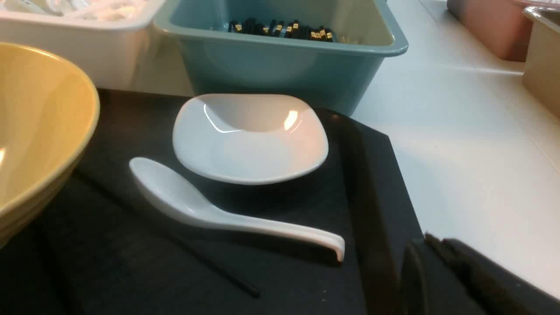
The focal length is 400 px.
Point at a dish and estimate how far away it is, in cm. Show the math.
Location: (250, 138)
Edge pixels: (173, 139), (327, 139)
Size in the image = 327 - 173 = 154 px
Real size ≈ 12.4 cm
Depth = focal length · real size / size in the image = 400 · 12.4 / 154 = 32.2 cm
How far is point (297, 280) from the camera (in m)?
0.249
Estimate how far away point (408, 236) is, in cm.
26.3
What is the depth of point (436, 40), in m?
0.641
